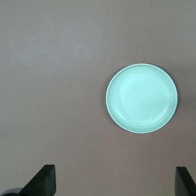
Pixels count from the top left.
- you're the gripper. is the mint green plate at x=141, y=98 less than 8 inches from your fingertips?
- no
